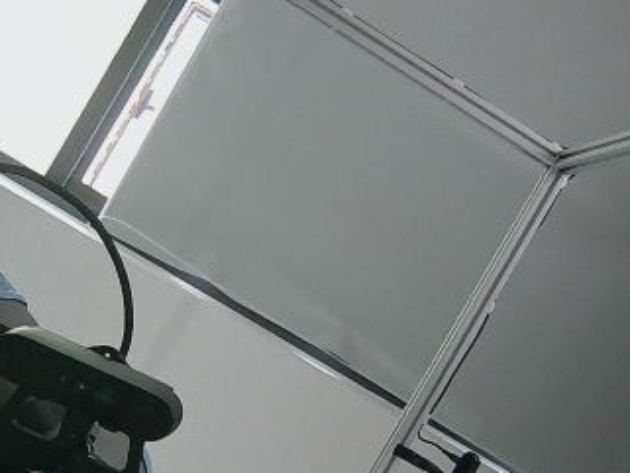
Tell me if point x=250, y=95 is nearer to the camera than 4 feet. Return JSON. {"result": false}
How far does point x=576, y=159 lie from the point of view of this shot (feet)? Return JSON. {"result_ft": 4.7}
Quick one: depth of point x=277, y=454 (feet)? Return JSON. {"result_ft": 8.6}
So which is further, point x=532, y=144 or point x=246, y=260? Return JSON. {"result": "point x=246, y=260"}
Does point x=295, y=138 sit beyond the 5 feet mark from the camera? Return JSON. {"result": true}
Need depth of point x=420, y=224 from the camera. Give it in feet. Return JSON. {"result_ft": 9.1}
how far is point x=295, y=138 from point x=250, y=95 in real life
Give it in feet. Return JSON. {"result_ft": 0.6}
